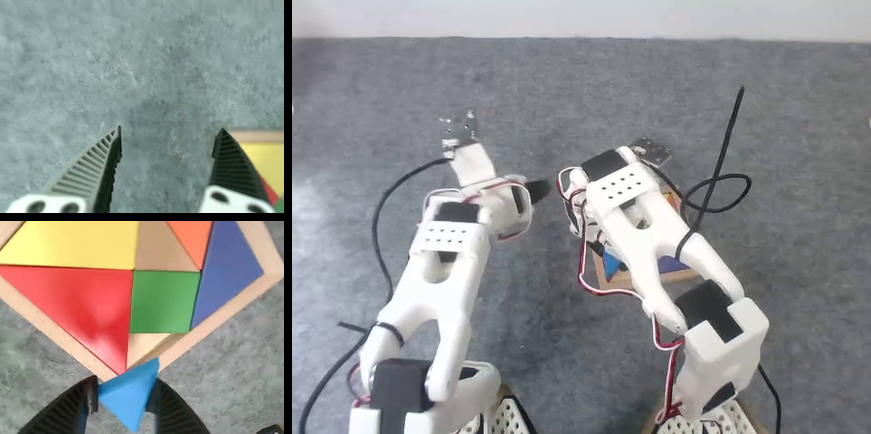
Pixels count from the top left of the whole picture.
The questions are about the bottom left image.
Check whether the width of the green square at (164, 300) is under 8cm.
yes

